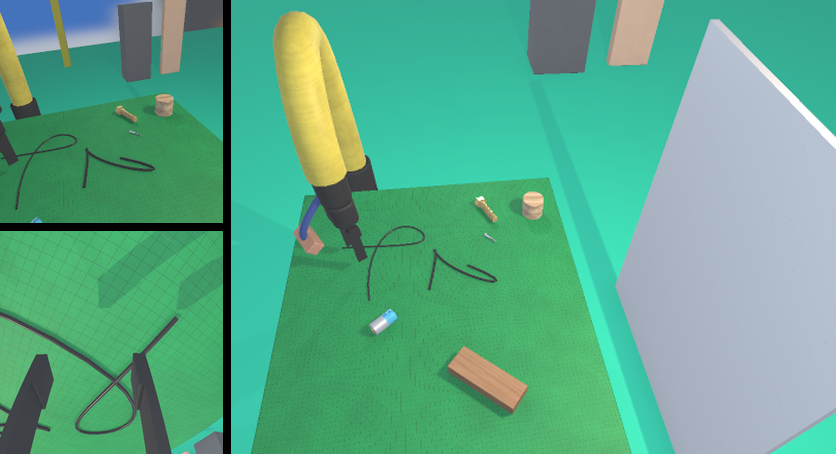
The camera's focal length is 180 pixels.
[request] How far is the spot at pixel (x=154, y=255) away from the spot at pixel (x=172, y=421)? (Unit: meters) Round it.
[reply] 0.20
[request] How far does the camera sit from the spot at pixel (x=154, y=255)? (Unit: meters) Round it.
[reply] 0.10
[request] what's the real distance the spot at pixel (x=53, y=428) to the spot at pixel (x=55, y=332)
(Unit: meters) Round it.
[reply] 0.15
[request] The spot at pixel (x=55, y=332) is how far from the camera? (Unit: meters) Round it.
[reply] 0.13
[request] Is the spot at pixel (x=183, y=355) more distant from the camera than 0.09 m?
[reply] Yes
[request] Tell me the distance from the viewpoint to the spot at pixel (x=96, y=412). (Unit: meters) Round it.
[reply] 0.19
